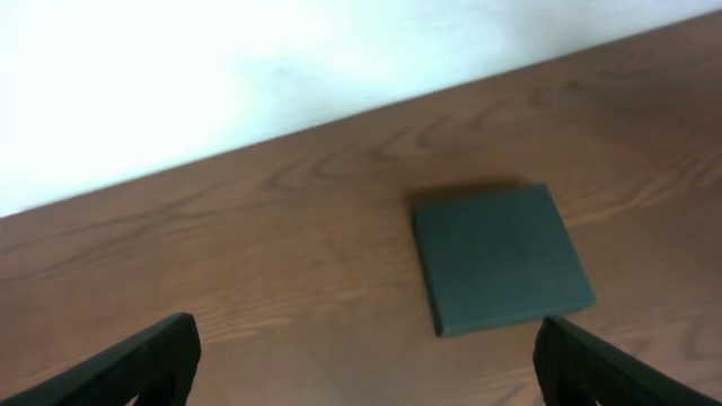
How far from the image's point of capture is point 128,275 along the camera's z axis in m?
0.62

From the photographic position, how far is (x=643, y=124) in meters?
0.67

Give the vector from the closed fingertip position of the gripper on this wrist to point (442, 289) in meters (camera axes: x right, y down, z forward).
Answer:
(0.106, 0.081, 0.392)

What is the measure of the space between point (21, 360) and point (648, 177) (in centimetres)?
106.8

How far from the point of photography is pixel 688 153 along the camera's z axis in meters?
0.64

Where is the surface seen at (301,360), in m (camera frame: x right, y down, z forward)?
(-0.091, 0.232, 0.540)

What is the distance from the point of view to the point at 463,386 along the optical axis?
509mm

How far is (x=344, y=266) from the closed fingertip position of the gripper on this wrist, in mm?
508

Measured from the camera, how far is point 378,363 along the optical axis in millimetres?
529

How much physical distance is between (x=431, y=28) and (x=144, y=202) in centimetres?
61.3

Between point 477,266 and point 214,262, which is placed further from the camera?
point 214,262

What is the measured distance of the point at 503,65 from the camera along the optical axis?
74.6cm

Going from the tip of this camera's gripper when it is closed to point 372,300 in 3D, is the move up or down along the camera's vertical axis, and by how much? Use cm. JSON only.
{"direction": "down", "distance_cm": 11.8}

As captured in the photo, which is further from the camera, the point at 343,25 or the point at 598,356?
the point at 343,25

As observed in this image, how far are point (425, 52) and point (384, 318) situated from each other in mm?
479

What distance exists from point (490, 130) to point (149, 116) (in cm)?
61.0

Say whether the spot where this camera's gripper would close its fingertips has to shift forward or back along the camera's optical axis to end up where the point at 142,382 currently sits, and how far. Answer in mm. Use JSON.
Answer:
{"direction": "back", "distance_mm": 21}

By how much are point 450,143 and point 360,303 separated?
33.7 centimetres

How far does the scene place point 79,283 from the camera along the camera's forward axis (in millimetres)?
620

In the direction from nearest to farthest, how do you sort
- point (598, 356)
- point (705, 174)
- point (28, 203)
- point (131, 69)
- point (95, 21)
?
point (598, 356) < point (95, 21) < point (131, 69) < point (705, 174) < point (28, 203)

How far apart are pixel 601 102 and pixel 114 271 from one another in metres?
0.95

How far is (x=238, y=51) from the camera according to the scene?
0.57m

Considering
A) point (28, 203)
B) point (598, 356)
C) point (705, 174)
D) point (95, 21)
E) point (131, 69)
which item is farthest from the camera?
point (28, 203)

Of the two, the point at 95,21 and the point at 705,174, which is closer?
the point at 95,21

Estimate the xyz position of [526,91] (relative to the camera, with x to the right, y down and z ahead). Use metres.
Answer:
(0.325, -0.222, 0.727)

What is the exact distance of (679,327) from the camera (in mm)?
519

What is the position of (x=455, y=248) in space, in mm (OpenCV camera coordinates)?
(128, 63, 510)
